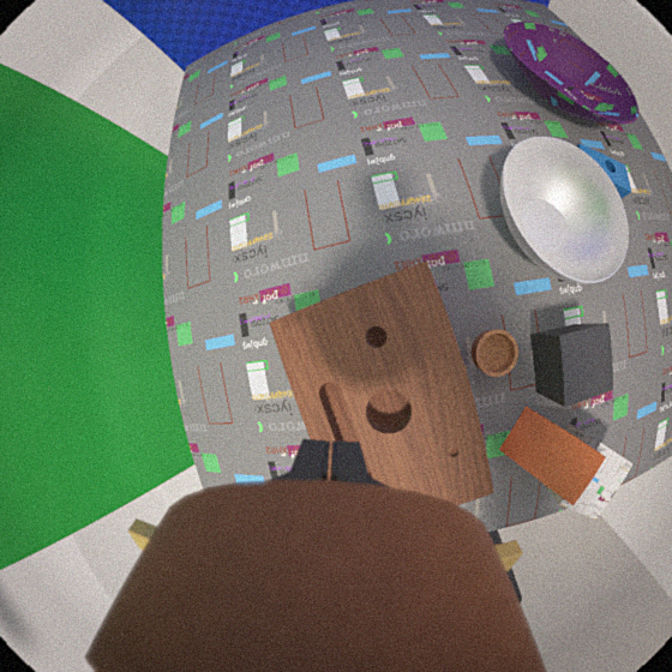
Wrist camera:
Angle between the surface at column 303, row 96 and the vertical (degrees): 90 deg
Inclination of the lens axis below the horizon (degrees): 76 deg
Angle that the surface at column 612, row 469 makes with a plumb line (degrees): 90 deg
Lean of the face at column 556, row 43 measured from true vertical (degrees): 38 deg
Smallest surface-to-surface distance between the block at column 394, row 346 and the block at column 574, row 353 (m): 0.07 m
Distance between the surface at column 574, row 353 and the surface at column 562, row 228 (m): 0.13 m
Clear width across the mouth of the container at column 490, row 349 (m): 0.03 m
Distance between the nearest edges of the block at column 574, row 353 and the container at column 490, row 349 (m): 0.02 m
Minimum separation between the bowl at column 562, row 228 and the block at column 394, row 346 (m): 0.08 m
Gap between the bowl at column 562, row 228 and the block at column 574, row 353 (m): 0.03 m
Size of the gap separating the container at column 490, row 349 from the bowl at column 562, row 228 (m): 0.06 m
